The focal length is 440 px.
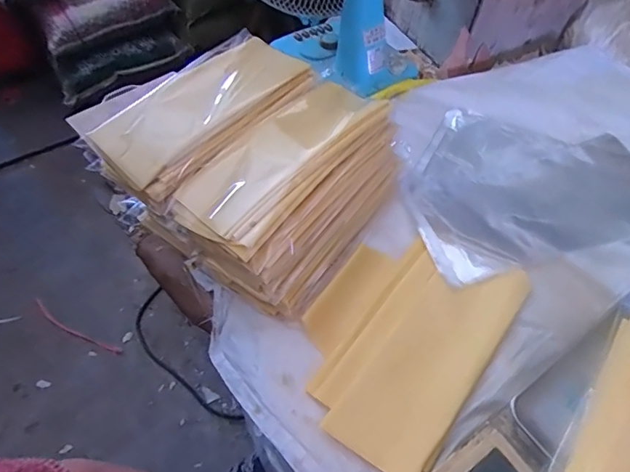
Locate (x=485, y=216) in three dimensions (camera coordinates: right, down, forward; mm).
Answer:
(237, -27, 605)

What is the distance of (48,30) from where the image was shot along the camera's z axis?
4.518 ft

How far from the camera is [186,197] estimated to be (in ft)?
1.748

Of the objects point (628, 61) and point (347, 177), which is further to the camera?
point (628, 61)

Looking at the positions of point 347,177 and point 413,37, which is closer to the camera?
point 347,177

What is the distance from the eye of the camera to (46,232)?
4.148 ft

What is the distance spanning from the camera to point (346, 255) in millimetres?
587

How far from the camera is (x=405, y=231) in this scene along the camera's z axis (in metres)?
0.593

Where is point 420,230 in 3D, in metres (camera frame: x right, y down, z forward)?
(0.140, -0.007, 0.580)

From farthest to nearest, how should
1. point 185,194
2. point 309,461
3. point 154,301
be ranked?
1. point 154,301
2. point 185,194
3. point 309,461

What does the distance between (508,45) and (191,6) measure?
4.074 feet

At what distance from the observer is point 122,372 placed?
1019 mm

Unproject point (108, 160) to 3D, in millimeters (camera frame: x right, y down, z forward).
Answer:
(-253, -94, 562)

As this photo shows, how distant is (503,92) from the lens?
2.508 feet

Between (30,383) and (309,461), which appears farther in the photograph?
(30,383)

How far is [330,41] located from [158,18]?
0.988 m

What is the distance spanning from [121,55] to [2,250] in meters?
0.755

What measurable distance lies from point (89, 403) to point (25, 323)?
27.3 centimetres

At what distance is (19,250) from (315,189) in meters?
1.098

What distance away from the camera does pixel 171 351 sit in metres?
1.078

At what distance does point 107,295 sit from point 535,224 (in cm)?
103.8

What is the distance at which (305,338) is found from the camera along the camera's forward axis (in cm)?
51.9

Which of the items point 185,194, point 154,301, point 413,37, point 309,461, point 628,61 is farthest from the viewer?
point 154,301
